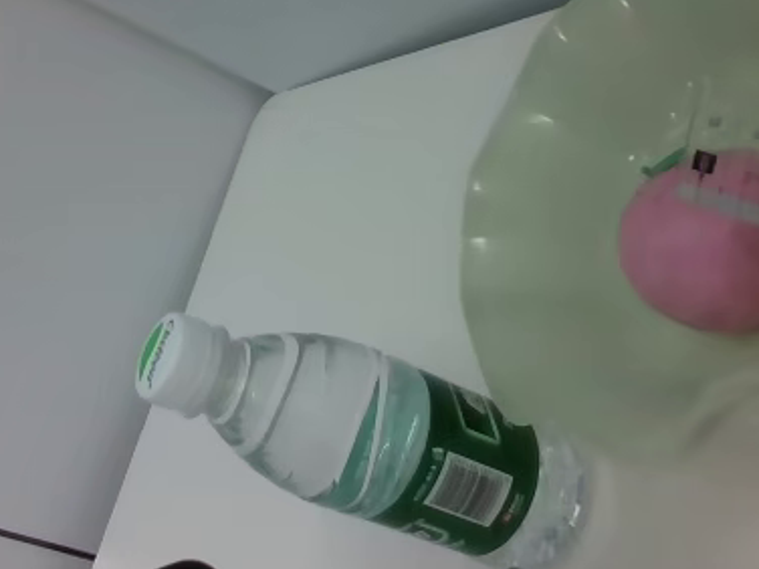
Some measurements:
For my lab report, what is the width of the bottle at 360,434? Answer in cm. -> approx. 5.7 centimeters
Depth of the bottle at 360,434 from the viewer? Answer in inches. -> approx. 16.7 inches
